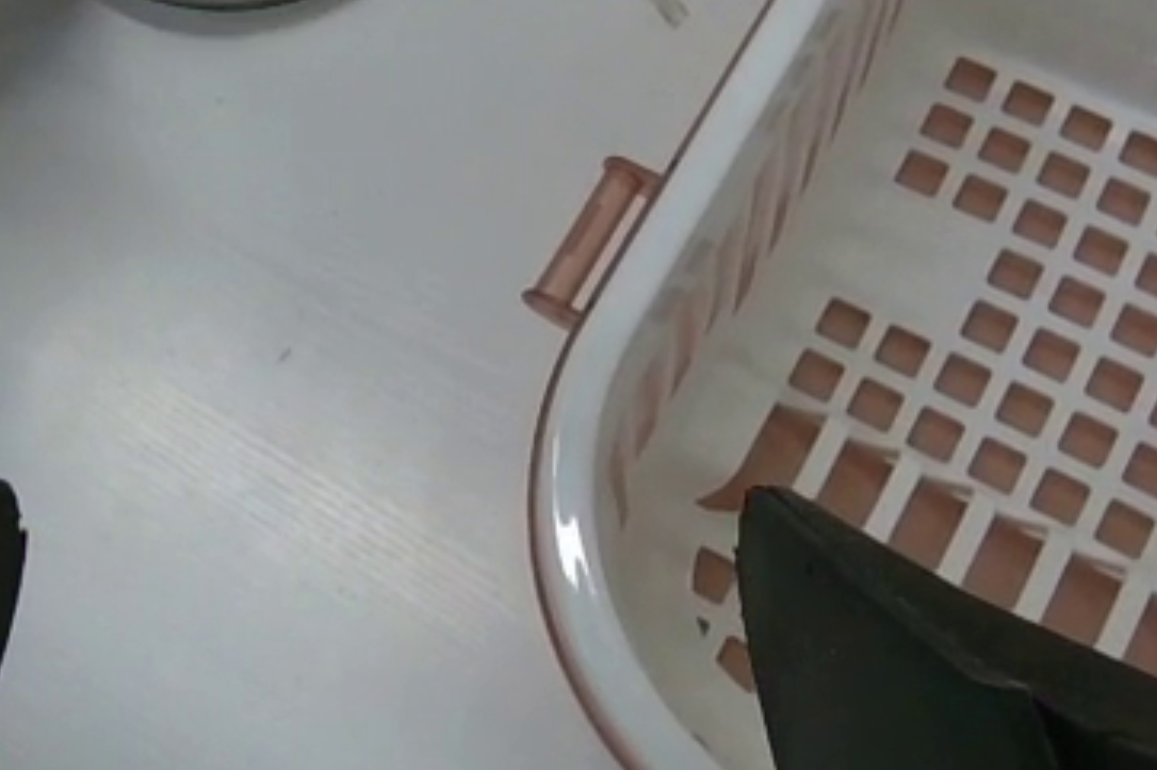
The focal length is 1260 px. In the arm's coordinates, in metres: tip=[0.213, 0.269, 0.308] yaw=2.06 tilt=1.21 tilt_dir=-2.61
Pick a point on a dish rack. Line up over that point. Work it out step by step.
Dish rack: at (1021, 257)
Spot straight below the gripper: (524, 689)
Error right in the picture ≈ 0.179 m
Error up in the picture ≈ 0.145 m
Picture right, in the arm's axes = (cos(yaw), sin(yaw)) = (cos(2.06), sin(2.06)) = (-0.470, 0.883)
Picture up, in the arm's axes = (-sin(yaw), cos(yaw)) = (-0.883, -0.470)
Move = error right · picture right + error up · picture up = 0.179 · (-0.470, 0.883) + 0.145 · (-0.883, -0.470) = (-0.212, 0.090) m
New position = tip + move = (0.213, 0.269) + (-0.212, 0.090) = (0.001, 0.359) m
Length of the move = √((-0.212)² + 0.090²) = 0.230 m
Lined up before moving (within 0.02 m)? 0.230 ≥ 0.02, so no
